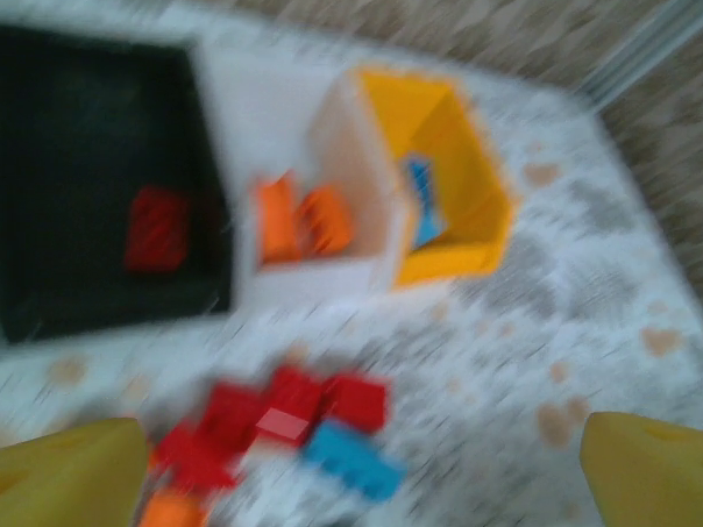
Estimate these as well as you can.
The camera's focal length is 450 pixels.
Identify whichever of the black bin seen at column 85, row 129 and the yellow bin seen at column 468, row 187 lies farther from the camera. yellow bin
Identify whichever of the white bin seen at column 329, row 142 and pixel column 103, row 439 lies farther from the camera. white bin seen at column 329, row 142
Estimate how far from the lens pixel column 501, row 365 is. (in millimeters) 400
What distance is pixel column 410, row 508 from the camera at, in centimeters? 30.8
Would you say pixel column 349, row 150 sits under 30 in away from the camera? yes
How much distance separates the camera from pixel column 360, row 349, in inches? 13.7
